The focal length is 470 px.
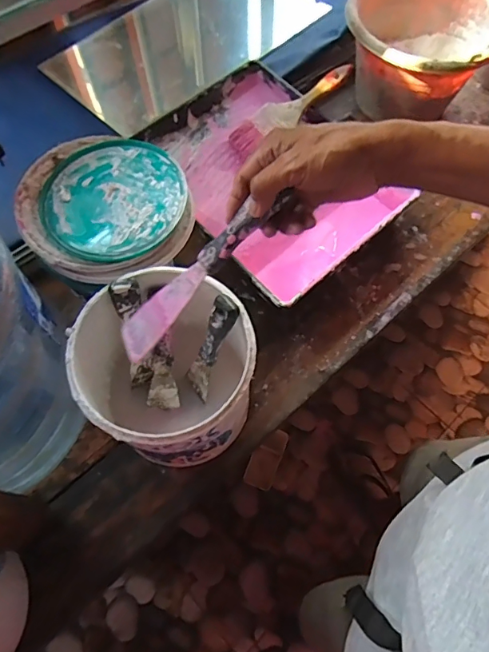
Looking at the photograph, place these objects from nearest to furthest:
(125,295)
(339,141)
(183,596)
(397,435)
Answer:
(339,141), (125,295), (183,596), (397,435)

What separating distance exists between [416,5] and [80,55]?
30.07 inches

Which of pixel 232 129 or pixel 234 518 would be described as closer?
pixel 232 129

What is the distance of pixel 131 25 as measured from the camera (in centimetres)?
116.7

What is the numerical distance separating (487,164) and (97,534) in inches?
22.10

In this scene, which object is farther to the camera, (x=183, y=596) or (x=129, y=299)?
(x=183, y=596)

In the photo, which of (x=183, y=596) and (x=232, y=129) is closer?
(x=232, y=129)

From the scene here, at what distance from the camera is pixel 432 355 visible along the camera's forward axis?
1.466 metres

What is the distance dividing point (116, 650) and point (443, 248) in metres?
1.193

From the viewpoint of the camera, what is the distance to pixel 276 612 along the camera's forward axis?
3.828 feet

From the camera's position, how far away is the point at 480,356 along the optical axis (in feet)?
4.778

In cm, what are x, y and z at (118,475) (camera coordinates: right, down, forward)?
(-15.8, 18.7, 58.5)

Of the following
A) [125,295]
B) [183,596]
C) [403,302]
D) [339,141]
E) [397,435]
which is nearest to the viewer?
[339,141]

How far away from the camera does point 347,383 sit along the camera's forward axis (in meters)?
1.412

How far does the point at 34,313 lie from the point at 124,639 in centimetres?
106.9

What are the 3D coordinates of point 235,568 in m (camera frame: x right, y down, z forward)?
(-0.024, 0.631, 1.211)

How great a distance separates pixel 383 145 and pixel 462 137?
51mm

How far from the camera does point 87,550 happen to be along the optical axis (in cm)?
56.8

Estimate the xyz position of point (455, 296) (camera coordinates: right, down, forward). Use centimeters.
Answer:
(69.9, -9.7, 154.6)

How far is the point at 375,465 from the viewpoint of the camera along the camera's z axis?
4.231 ft

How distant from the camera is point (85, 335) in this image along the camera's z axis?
57.8 centimetres

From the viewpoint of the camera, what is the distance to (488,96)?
871 mm

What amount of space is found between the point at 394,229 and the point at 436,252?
0.244 ft
